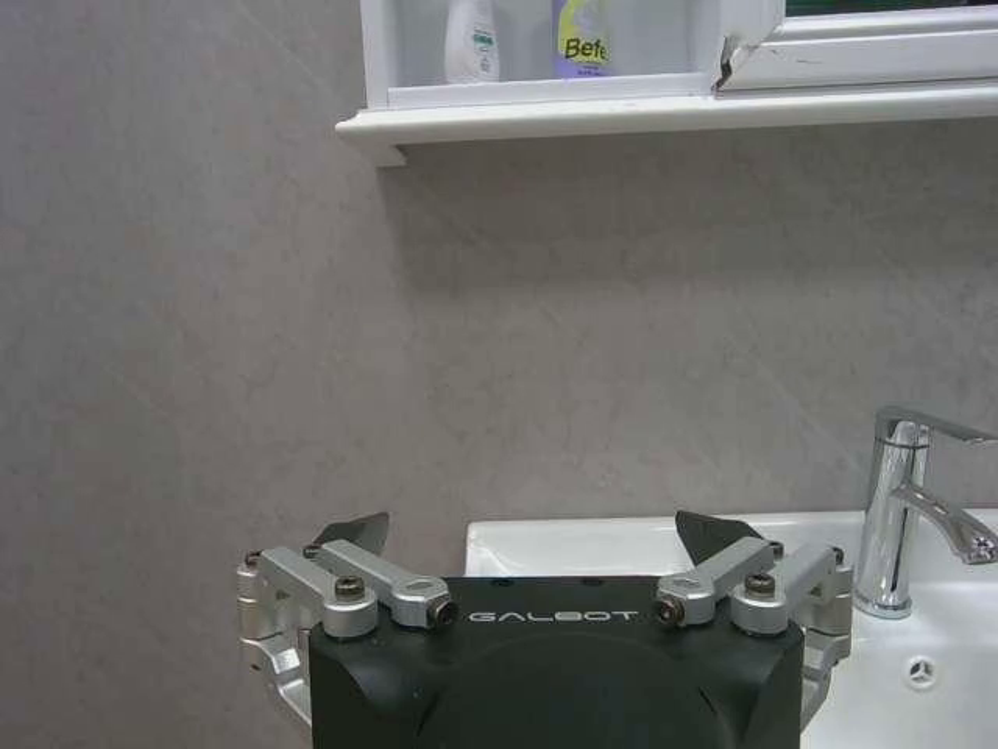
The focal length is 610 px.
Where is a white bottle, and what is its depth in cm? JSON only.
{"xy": [470, 50], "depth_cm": 49.4}
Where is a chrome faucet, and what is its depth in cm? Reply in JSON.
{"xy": [898, 498], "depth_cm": 53.1}
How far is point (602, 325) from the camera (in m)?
0.610
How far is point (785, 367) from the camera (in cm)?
61.1
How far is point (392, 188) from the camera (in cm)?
59.7
